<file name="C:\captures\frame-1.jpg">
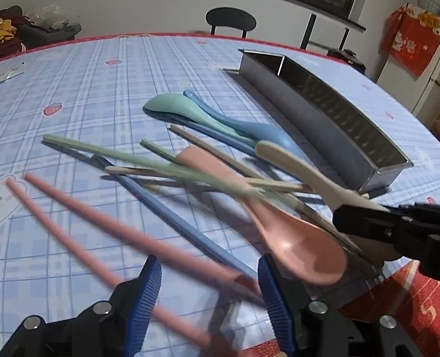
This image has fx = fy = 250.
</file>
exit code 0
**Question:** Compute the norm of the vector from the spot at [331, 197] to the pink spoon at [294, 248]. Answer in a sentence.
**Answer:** distance from the spot at [331, 197] to the pink spoon at [294, 248] is roughly 44 millimeters

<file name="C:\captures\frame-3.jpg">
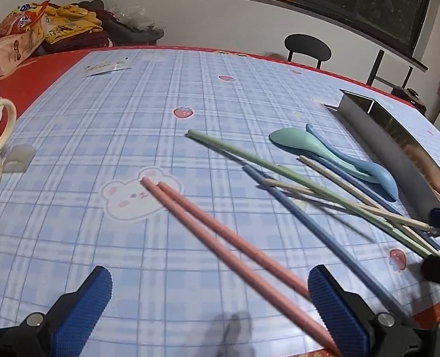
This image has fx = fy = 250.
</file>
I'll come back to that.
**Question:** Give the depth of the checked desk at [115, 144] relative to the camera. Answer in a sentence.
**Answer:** From the viewpoint of this photo, the checked desk at [115, 144] is 235 millimeters away.

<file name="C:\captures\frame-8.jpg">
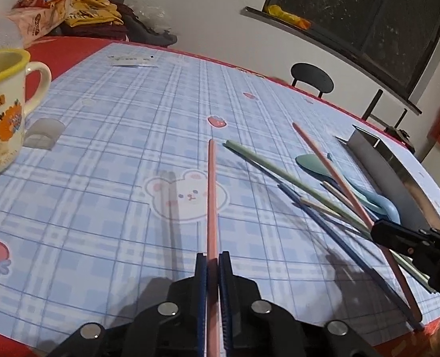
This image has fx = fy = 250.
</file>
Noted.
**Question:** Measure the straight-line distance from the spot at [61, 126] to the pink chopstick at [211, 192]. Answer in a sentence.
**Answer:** From the spot at [61, 126] to the pink chopstick at [211, 192] it is 154 millimeters.

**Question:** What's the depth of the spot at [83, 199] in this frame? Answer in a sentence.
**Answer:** In this image, the depth of the spot at [83, 199] is roughly 155 millimeters.

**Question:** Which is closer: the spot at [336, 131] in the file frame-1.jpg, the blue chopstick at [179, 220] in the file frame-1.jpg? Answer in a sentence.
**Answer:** Of the two, the spot at [336, 131] in the file frame-1.jpg and the blue chopstick at [179, 220] in the file frame-1.jpg, the one nearest the camera is the blue chopstick at [179, 220] in the file frame-1.jpg.

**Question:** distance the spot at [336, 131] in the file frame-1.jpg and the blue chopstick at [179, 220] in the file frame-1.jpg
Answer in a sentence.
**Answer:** A string stretched from the spot at [336, 131] in the file frame-1.jpg to the blue chopstick at [179, 220] in the file frame-1.jpg would measure 173 millimeters.

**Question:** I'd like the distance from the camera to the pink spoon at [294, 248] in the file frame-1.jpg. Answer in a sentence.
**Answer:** The pink spoon at [294, 248] in the file frame-1.jpg is at a depth of 153 millimeters.

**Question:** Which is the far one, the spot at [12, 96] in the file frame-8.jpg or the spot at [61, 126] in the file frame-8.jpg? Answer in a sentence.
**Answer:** Checking the spot at [12, 96] in the file frame-8.jpg against the spot at [61, 126] in the file frame-8.jpg, the farther from the camera turns out to be the spot at [61, 126] in the file frame-8.jpg.

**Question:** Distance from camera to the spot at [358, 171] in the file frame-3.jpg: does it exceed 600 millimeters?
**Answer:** nope

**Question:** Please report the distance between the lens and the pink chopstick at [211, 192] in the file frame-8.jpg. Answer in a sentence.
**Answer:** The photo places the pink chopstick at [211, 192] in the file frame-8.jpg at a depth of 161 millimeters.

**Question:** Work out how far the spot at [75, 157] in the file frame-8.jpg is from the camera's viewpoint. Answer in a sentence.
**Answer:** Looking through the camera, the spot at [75, 157] in the file frame-8.jpg is about 182 millimeters away.

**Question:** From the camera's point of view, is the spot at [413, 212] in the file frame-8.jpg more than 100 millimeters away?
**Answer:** yep

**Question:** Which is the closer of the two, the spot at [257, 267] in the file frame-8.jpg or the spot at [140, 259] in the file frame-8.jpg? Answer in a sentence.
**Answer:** The nearer to the camera, of the spot at [257, 267] in the file frame-8.jpg and the spot at [140, 259] in the file frame-8.jpg, is the spot at [140, 259] in the file frame-8.jpg.

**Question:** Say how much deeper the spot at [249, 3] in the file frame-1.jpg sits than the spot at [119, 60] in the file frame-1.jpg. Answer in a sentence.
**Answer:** From the viewpoint, the spot at [249, 3] in the file frame-1.jpg is farther than the spot at [119, 60] in the file frame-1.jpg by approximately 780 millimeters.

